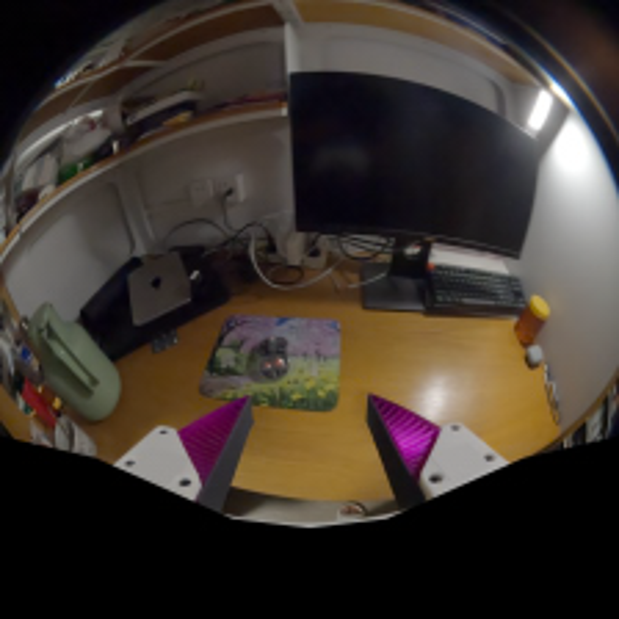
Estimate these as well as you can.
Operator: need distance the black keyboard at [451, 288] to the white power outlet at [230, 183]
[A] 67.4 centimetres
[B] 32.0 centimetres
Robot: A
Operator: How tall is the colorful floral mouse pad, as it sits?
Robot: 2.7 centimetres
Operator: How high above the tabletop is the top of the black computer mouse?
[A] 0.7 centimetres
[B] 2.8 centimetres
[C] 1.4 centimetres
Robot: B
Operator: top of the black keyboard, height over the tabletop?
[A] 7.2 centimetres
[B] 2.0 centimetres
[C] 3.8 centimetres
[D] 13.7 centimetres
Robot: A
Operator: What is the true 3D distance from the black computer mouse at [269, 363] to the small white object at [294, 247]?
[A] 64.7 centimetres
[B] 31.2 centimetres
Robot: B
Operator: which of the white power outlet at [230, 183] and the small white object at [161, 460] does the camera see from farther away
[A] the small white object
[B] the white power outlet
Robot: B
